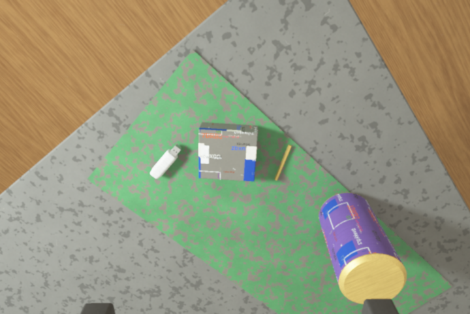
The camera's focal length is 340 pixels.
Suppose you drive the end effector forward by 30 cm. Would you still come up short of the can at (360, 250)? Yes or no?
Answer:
No.
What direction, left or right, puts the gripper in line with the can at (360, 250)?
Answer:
Right.
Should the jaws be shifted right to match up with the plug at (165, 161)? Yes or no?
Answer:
No.
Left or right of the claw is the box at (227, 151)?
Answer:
Left.
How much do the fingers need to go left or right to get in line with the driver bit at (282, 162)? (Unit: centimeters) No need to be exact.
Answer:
Right by 5 cm.
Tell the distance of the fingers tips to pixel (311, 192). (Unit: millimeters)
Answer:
314 mm.
